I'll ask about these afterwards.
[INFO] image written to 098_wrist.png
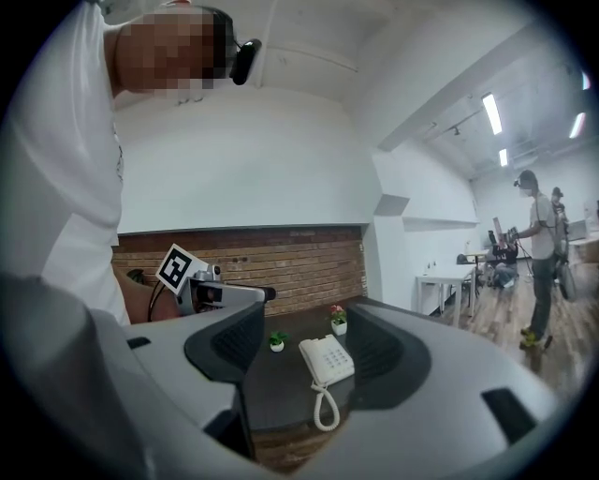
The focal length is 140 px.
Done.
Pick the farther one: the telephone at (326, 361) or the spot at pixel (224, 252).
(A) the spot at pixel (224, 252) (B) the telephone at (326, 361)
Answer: A
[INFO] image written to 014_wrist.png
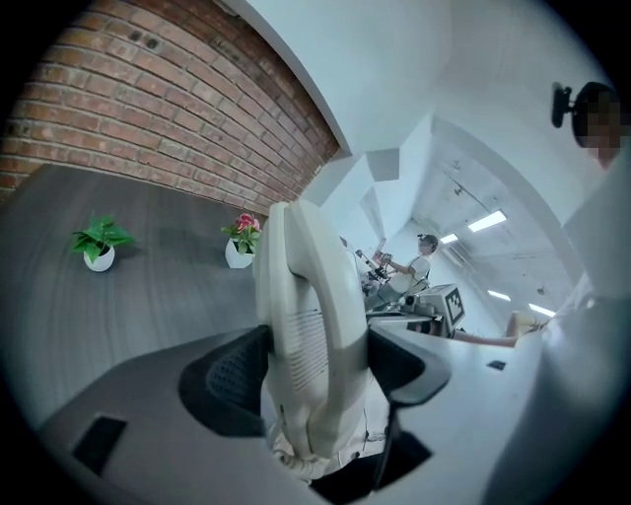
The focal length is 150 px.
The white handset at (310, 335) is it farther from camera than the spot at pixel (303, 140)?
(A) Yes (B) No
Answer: B
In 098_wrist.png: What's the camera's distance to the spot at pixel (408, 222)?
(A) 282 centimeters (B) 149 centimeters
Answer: B
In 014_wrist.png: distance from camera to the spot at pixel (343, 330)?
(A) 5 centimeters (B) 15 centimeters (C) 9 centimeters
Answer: C
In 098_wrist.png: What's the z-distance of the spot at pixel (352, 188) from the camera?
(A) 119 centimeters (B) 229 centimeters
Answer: A
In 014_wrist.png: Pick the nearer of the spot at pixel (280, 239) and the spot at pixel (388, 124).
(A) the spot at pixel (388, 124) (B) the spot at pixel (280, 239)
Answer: B
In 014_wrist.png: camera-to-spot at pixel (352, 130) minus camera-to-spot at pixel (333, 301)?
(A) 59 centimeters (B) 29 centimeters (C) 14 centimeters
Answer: A
